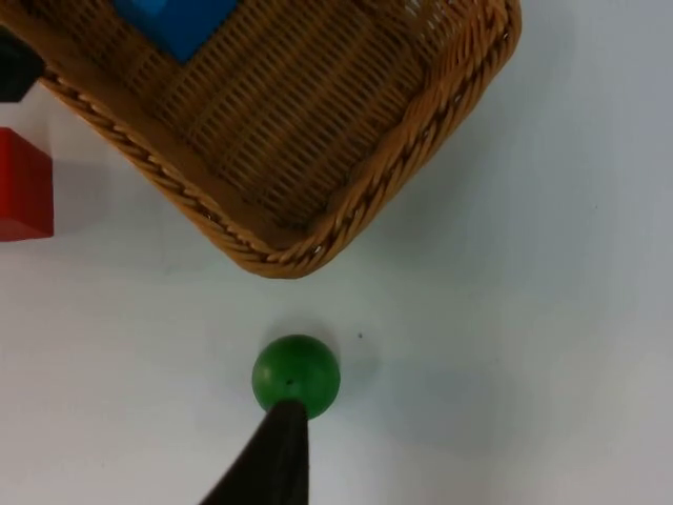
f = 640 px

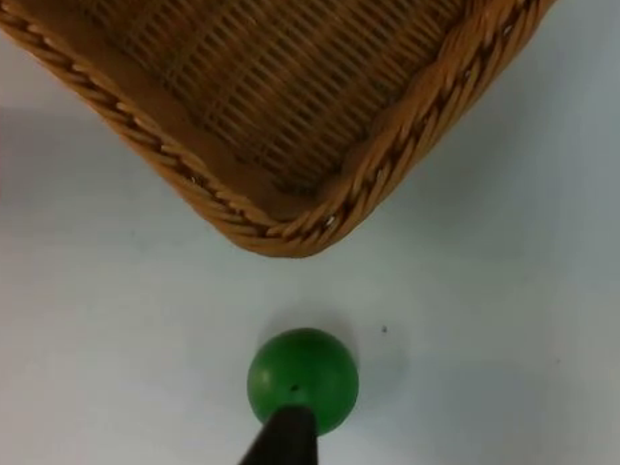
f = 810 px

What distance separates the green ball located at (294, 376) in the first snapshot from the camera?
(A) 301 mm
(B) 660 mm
A
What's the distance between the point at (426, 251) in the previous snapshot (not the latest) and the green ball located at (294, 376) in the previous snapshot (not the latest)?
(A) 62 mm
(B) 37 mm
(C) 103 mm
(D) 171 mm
C
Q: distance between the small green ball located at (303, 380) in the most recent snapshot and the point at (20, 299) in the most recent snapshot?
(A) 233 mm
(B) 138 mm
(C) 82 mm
B
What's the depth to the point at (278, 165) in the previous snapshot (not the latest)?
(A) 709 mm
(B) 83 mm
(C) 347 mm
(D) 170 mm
C
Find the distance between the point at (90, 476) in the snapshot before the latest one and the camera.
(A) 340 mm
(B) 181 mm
A
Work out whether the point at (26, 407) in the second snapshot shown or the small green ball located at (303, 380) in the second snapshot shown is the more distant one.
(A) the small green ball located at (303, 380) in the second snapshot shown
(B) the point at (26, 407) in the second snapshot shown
B
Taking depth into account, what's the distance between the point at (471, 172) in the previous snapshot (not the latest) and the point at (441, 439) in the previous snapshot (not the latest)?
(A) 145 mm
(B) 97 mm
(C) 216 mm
A
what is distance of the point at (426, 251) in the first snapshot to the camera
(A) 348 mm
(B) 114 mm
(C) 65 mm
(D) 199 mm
A
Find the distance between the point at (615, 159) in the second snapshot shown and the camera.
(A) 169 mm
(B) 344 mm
B
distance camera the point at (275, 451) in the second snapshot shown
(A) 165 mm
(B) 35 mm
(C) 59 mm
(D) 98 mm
D
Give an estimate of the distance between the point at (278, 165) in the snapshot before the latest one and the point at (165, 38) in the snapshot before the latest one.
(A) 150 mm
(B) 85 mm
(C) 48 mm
B
